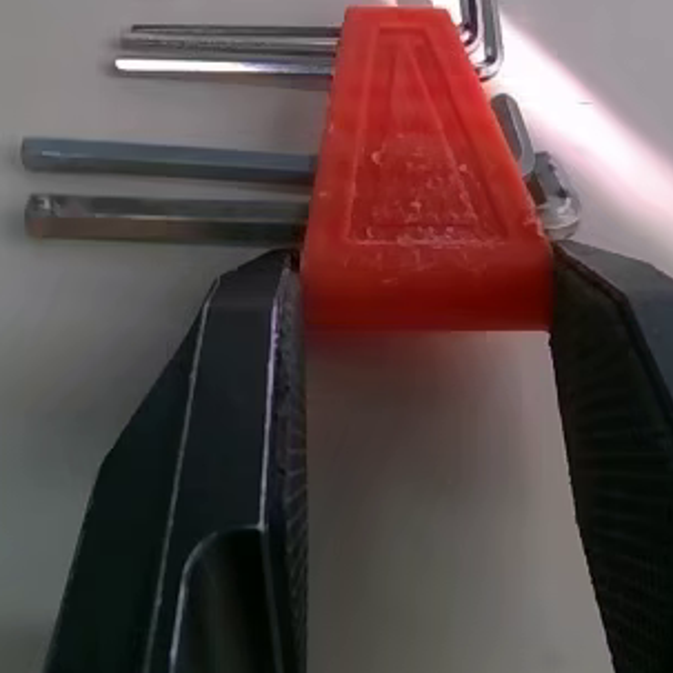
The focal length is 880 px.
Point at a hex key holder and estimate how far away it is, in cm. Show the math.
Pixel: (420, 178)
Edge pixels: (316, 169), (518, 165)
Apparent span = sqrt((518 - 316)^2 + (169 - 165)^2) = 202 px
Actual span: about 2.3 cm
Depth = focal length * actual span / apparent span = 880 * 2.3 / 202 = 10.0 cm
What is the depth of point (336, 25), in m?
0.13
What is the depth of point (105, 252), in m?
0.11
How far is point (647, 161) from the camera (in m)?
0.12
